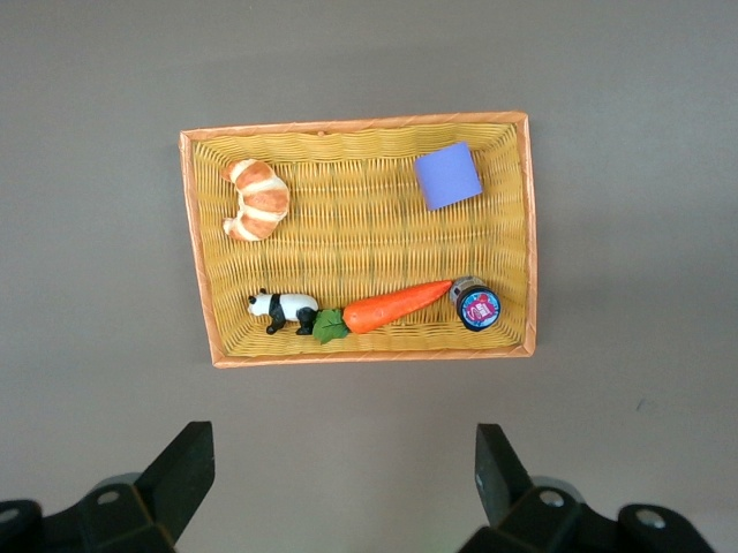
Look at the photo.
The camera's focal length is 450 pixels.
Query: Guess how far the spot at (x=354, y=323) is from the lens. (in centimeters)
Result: The camera sees the spot at (x=354, y=323) at a depth of 56.4 centimeters.
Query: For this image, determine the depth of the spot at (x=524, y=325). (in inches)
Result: Relative to the camera, the spot at (x=524, y=325) sits at a depth of 20.9 inches.
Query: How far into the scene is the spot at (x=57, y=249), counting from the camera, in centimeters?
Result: Looking through the camera, the spot at (x=57, y=249) is about 59.3 centimeters away.
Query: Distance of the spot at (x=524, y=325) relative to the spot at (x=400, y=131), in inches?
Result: Straight-line distance, the spot at (x=400, y=131) to the spot at (x=524, y=325): 10.6 inches.
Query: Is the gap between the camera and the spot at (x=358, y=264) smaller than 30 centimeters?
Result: nope
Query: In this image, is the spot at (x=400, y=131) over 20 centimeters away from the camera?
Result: yep
